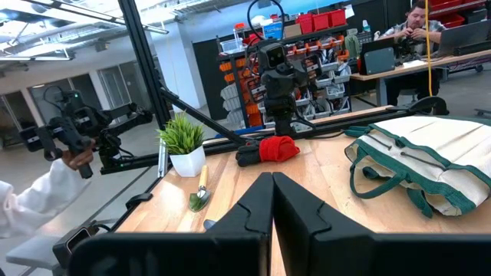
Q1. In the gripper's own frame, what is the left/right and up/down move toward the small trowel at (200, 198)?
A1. left 10.5 cm / down 23.5 cm

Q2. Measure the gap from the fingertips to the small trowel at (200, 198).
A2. 42.3 cm

